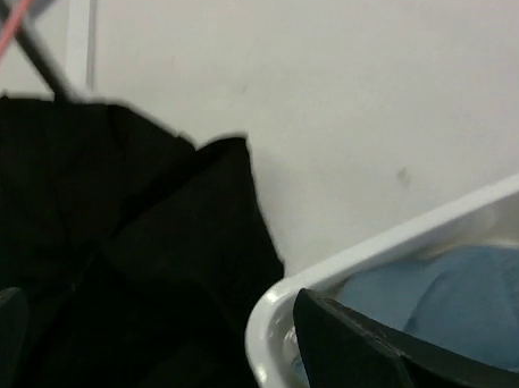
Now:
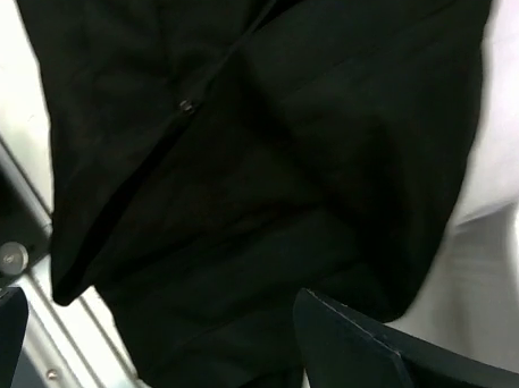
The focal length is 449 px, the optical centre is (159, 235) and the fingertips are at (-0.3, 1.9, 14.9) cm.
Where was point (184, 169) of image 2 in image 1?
[82, 326]
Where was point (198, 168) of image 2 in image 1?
[92, 323]
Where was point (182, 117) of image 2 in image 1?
[71, 295]
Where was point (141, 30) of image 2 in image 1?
[51, 231]
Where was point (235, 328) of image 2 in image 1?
out of view
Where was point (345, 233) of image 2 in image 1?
[211, 353]
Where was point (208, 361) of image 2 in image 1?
out of view
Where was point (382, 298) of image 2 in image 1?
out of view
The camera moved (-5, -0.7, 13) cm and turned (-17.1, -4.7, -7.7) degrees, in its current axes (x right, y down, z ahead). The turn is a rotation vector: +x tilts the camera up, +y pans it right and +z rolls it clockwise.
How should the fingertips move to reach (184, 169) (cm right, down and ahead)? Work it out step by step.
In image 1: (82, 326)
Lens distortion: small
With the camera's turn undone = (82, 326) rotated by (17.1, 4.7, 7.7) degrees = (118, 182)
Disparity in x = 118 − 184 = -66 px
Pixels from centre = 118 − 159 = -41 px
Depth = (focal length × move right − pixels from centre × move ahead) ÷ disparity = (449 × (-5) − (-41) × 13) ÷ (-66) = (-2245 − (-533)) ÷ (-66) = -1712 ÷ (-66) = 25.9 cm
Right of the camera = (x − centre x) × depth ÷ focal length = (184 − 159) × 25.9 ÷ 449 = 1.4 cm
Down from the camera = (y − centre y) × depth ÷ focal length = (169 − 235) × 25.9 ÷ 449 = -3.8 cm
From the fingertips = (right, down, depth) − fingertips = (1.4, -3.8, 25.9) − (-0.3, 1.9, 14.9) = (1.7, -5.7, 11.0) cm
Between the fingers? no
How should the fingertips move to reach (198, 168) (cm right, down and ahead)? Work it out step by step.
In image 1: (92, 323)
Lens distortion: small
With the camera's turn undone = (92, 323) rotated by (17.1, 4.7, 7.7) degrees = (128, 181)
Disparity in x = 128 − 198 = -70 px
Pixels from centre = 128 − 159 = -31 px
Depth = (focal length × move right − pixels from centre × move ahead) ÷ disparity = (449 × (-5) − (-31) × 13) ÷ (-70) = (-2245 − (-403)) ÷ (-70) = -1842 ÷ (-70) = 26.3 cm
Right of the camera = (x − centre x) × depth ÷ focal length = (198 − 159) × 26.3 ÷ 449 = 2.3 cm
Down from the camera = (y − centre y) × depth ÷ focal length = (168 − 235) × 26.3 ÷ 449 = -3.9 cm
From the fingertips = (right, down, depth) − fingertips = (2.3, -3.9, 26.3) − (-0.3, 1.9, 14.9) = (2.6, -5.8, 11.4) cm
Between the fingers? no
